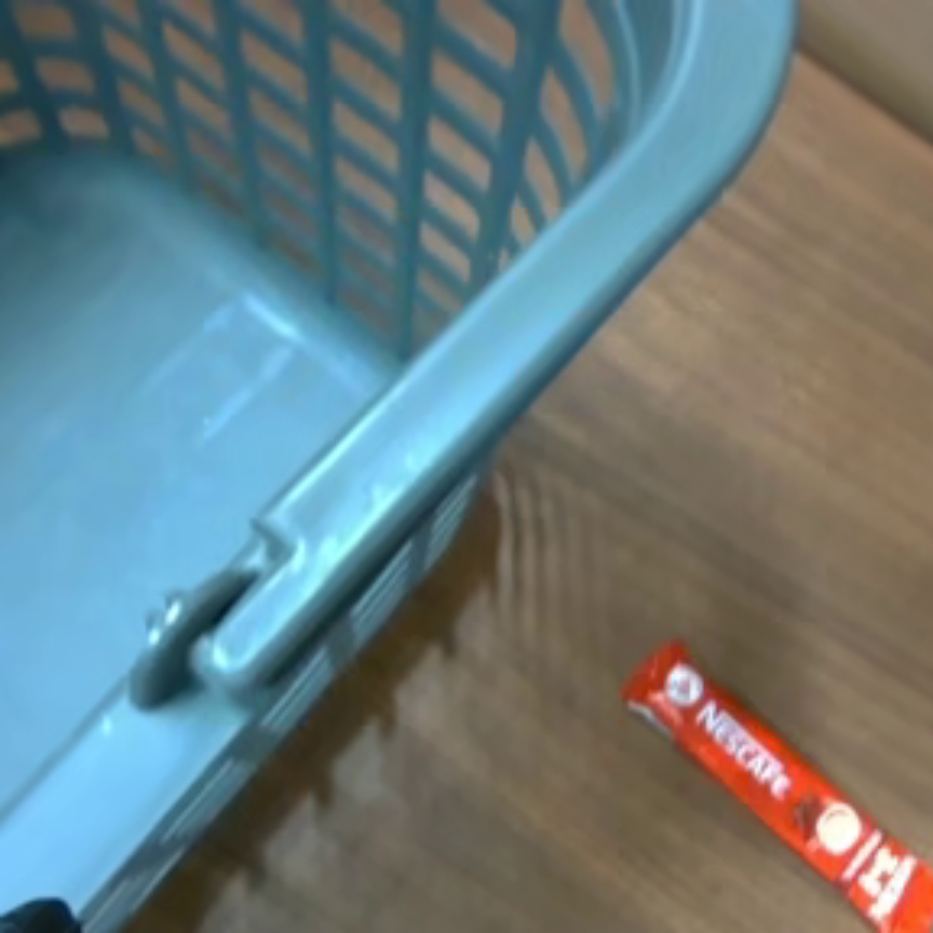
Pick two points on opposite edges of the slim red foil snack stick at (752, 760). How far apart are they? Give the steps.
Physical size ≈ 15.6 cm
Edge pixels: (645, 662), (932, 924)
Apparent size = √((932 − 645)² + (924 − 662)²) = 389 px
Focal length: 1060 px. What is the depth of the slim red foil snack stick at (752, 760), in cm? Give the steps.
Depth = focal length × physical size / apparent size = 1060 × 15.6 / 389 = 42.5 cm
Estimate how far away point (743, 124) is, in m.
0.167
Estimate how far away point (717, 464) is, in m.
0.460
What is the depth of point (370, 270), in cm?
37.2
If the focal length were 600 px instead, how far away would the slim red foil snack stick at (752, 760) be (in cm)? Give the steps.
Depth = focal length × physical size / apparent size = 600 × 15.6 / 389 = 24.1 cm
